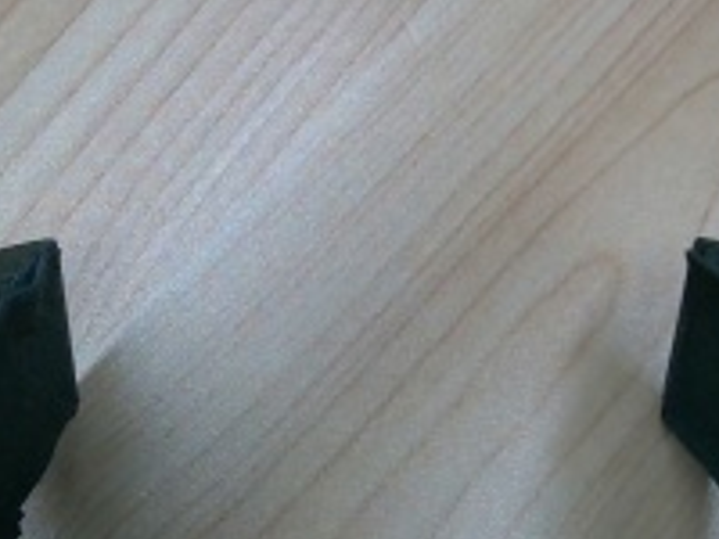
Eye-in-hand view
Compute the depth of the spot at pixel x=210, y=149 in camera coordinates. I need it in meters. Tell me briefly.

Somewhere near 0.118 m.

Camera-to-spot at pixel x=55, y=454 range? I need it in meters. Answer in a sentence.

It's 0.096 m away.

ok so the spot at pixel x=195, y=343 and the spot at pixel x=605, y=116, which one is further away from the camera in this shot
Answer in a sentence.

The spot at pixel x=605, y=116 is the farther one.

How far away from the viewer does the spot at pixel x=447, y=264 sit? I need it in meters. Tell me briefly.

Roughly 0.112 m.

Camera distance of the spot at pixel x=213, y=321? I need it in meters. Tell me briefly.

0.105 m from the camera.

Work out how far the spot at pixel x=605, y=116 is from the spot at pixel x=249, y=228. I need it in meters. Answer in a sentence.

It's about 0.058 m.

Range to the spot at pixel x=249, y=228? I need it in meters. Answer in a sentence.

It's roughly 0.112 m from the lens.

